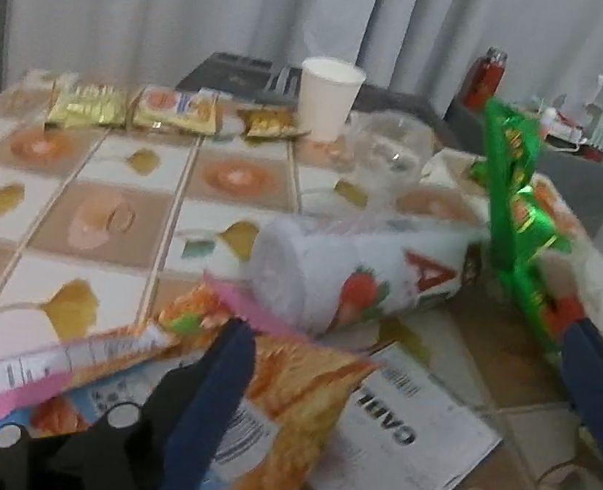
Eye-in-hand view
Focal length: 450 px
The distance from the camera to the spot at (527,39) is 114.5 centimeters.
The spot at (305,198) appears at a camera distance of 39.5 centimeters.
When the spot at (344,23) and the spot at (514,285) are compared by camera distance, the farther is the spot at (344,23).
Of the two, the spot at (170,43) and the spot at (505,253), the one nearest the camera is the spot at (505,253).
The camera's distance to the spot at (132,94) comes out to 46.5 centimeters.
